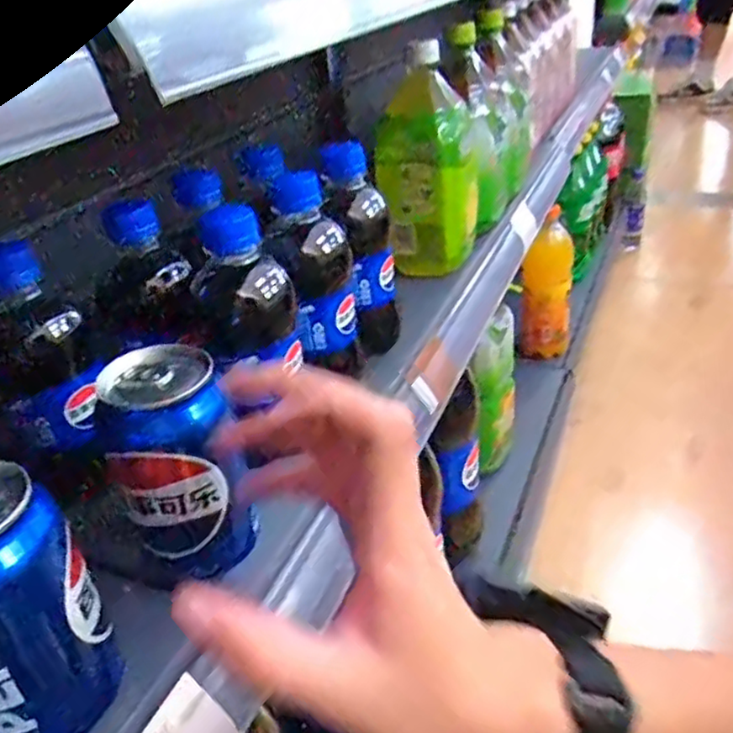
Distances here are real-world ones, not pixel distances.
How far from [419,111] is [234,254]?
0.916 feet

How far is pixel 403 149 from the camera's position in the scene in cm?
58.3

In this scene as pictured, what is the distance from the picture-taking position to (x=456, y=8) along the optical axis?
2.045 ft

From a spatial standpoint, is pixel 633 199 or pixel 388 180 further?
pixel 633 199

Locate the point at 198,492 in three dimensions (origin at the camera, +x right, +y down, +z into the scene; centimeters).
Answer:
(-8.0, 6.0, 31.6)

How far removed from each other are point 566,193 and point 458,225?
3.092ft

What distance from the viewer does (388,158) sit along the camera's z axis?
0.590m

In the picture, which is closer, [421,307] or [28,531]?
[28,531]

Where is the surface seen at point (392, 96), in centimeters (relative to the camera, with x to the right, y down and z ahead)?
(2.2, -23.4, 57.6)

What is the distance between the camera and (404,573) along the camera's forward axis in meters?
0.219

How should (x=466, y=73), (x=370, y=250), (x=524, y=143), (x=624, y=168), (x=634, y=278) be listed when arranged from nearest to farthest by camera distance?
(x=370, y=250), (x=466, y=73), (x=524, y=143), (x=624, y=168), (x=634, y=278)

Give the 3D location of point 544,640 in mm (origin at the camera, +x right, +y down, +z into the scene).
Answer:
(71, 110, 267)

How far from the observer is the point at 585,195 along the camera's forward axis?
4.917ft

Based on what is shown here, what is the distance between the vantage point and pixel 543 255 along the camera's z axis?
115.7 cm

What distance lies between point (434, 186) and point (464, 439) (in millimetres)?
304

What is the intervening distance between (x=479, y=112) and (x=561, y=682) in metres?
0.539

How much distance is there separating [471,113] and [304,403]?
491 mm

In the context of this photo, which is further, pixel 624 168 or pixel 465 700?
pixel 624 168

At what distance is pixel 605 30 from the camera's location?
2.359m

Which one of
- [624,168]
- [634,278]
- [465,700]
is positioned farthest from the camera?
[634,278]

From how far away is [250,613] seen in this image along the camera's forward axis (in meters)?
0.201

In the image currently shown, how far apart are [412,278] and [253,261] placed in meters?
0.287

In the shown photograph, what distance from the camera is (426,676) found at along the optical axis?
212 millimetres
